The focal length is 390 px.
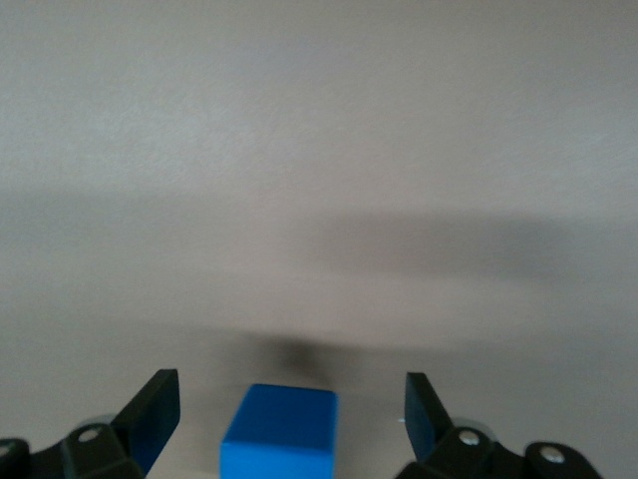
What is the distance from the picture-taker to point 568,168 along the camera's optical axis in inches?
7.13

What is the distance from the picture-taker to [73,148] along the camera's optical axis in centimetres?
19.6

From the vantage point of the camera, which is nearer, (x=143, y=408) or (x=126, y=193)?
(x=143, y=408)

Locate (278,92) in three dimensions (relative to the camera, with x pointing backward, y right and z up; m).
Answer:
(-0.185, -0.021, 0.071)

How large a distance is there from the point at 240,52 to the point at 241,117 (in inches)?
1.18

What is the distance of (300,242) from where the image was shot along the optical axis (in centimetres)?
19.5

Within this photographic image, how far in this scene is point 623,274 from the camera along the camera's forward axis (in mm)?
187

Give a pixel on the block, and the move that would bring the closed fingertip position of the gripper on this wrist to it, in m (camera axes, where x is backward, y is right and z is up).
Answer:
[281, 430], offset (-0.008, -0.007, -0.025)

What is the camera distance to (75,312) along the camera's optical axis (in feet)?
0.688

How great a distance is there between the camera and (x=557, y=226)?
185mm

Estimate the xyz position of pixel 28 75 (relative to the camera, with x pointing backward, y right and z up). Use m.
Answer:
(-0.192, -0.147, 0.083)

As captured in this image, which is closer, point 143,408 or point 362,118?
point 143,408

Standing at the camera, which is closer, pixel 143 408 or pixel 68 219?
pixel 143 408

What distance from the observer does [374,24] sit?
0.177 metres

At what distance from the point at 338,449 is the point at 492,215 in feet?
0.491

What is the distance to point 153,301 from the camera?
20.6 centimetres

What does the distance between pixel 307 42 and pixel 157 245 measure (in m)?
0.126

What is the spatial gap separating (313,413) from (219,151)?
0.448ft
